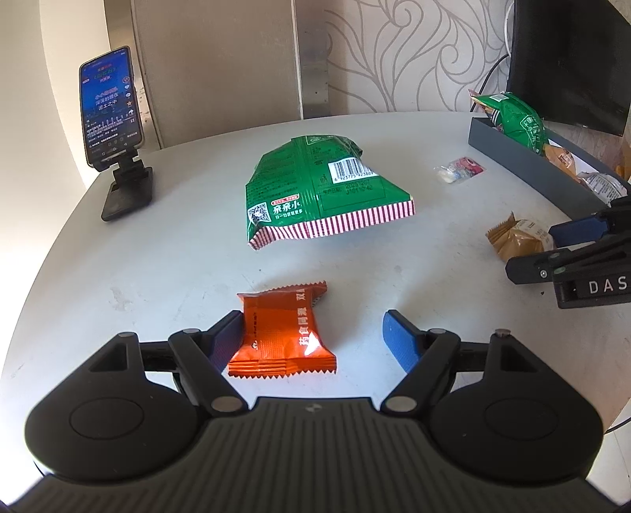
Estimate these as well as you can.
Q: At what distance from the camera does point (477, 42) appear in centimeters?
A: 51.0 cm.
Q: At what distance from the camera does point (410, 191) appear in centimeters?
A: 27.4 cm.
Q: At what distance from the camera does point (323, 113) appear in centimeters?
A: 52.6 cm.
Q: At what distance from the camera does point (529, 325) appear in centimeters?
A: 15.1 cm.
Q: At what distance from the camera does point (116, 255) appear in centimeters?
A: 22.9 cm.
